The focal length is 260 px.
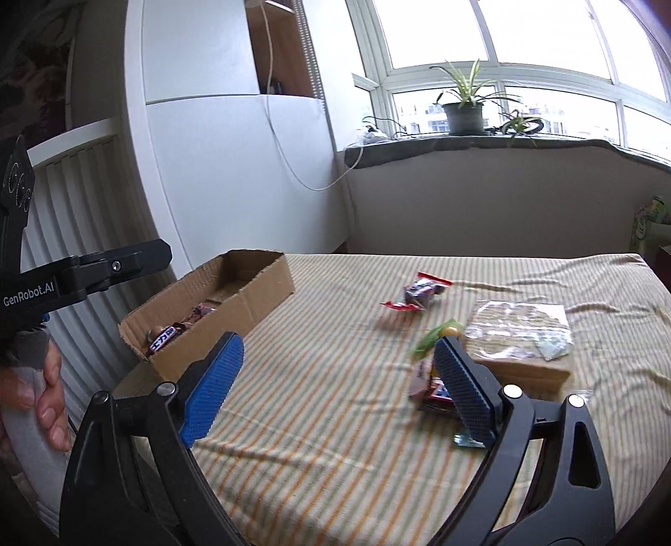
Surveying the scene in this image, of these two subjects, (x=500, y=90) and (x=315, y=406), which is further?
(x=500, y=90)

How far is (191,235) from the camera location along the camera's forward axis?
404mm

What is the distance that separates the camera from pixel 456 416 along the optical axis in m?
0.161

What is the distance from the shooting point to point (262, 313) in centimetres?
33.6

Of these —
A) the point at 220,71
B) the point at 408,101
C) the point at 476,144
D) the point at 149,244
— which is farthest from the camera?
the point at 408,101

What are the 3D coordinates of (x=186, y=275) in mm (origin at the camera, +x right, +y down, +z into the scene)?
(-257, 18, 389)

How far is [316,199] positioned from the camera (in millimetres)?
747

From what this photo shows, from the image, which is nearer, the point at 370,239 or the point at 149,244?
the point at 149,244

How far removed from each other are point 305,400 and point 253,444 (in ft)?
0.208

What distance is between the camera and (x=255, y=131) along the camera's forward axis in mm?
514

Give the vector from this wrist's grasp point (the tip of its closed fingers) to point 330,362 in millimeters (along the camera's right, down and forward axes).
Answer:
(-8, 61, 119)

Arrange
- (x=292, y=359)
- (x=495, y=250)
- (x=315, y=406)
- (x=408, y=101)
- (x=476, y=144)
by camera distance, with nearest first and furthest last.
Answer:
(x=315, y=406) < (x=292, y=359) < (x=476, y=144) < (x=495, y=250) < (x=408, y=101)

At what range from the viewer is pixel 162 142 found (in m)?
0.326

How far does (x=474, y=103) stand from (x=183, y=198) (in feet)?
2.678

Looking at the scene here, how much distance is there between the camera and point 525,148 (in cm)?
52.7

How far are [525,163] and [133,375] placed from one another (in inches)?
38.61

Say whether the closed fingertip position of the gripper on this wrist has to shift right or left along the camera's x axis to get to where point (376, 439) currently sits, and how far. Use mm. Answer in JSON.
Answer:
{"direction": "right", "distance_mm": 29}

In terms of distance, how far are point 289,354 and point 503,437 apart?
0.248 meters

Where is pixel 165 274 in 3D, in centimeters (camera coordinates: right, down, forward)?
(-32.1, 1.7, 40.7)

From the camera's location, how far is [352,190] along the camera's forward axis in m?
0.854

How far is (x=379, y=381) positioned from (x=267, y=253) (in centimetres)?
26.7

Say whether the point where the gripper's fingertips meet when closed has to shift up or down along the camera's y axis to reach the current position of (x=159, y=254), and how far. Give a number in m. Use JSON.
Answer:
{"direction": "up", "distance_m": 0.044}

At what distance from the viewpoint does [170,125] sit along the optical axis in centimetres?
33.2

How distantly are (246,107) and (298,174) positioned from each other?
0.240 m

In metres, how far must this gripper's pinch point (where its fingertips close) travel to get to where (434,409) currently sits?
0.108

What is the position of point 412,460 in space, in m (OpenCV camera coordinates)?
(0.053, 0.137, 0.138)
